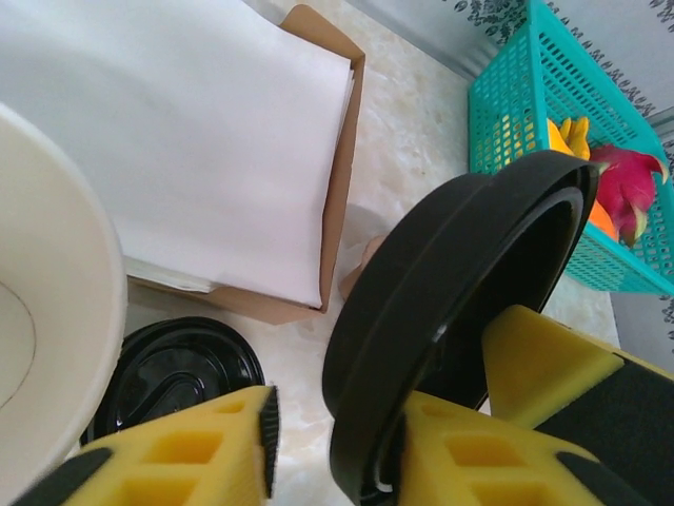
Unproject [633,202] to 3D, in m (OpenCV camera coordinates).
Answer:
(0.381, -0.067, 0.514)

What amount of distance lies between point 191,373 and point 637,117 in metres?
0.652

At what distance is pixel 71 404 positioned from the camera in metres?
0.080

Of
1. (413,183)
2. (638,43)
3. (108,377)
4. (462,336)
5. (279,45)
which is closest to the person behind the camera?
(108,377)

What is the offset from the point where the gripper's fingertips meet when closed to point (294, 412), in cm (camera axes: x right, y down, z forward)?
(-2.4, 6.8, 17.7)

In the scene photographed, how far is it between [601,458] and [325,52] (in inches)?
11.84

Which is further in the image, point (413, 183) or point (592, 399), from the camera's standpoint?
point (413, 183)

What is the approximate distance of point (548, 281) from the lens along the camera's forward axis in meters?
0.119

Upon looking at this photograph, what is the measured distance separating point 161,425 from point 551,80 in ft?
1.946

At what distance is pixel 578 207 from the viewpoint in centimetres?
9.4

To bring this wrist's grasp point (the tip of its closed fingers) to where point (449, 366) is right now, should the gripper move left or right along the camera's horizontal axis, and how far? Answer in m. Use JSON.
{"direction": "right", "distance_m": 0.035}

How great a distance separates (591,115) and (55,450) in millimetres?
673

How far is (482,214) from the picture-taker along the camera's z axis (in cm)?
6.6

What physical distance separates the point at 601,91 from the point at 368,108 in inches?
13.66

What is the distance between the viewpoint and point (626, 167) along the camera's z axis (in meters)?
0.526

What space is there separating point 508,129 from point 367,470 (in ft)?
1.370

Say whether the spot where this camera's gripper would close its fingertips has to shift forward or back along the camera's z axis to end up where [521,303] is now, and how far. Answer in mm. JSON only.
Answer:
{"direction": "forward", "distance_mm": 33}

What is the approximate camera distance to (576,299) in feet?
1.798

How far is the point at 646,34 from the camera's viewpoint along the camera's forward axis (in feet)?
1.677

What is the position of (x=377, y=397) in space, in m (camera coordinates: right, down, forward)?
(0.007, 0.022, 0.064)

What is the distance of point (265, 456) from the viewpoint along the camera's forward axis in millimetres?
81

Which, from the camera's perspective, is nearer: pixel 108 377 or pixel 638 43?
pixel 108 377

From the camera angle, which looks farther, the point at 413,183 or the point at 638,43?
the point at 638,43

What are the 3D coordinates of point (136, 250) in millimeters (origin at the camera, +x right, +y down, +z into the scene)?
(-92, -3, 196)

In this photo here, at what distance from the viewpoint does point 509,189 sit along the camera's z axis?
68 mm

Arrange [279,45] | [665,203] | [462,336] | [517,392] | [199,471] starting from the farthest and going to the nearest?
1. [665,203]
2. [279,45]
3. [462,336]
4. [517,392]
5. [199,471]

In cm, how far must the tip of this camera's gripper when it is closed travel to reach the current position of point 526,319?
6.0
